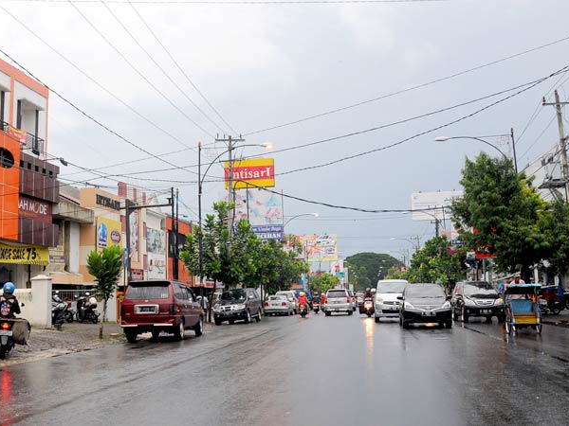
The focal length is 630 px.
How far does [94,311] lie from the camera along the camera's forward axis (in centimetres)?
2845

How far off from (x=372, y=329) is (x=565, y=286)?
2117 centimetres

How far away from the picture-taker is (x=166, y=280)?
20611mm

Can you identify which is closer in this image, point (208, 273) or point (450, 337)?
point (450, 337)

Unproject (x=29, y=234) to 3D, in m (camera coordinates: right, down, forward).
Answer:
(-12.11, 1.02, 30.39)

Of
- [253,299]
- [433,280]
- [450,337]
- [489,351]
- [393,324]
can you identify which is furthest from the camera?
[433,280]

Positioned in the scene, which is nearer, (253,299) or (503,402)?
(503,402)

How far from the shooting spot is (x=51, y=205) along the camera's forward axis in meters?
33.9

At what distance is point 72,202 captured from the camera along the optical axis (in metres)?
39.6

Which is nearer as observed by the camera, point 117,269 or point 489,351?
point 489,351

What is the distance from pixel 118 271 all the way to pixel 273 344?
929cm

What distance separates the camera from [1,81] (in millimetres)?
31265

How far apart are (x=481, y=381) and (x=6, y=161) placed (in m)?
26.4

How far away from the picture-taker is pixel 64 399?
8.25 metres

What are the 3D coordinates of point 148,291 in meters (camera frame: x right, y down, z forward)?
(-4.28, 2.47, 19.93)

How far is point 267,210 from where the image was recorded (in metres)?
78.9

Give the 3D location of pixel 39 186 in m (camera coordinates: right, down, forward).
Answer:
(-12.26, -1.35, 31.94)

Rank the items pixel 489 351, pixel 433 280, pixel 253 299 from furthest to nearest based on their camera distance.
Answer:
pixel 433 280 > pixel 253 299 > pixel 489 351

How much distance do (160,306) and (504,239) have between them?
17.1m

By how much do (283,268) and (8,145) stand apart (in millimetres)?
40421

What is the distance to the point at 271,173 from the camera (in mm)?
73026

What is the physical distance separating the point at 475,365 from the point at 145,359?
715 centimetres

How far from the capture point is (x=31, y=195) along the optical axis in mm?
31243
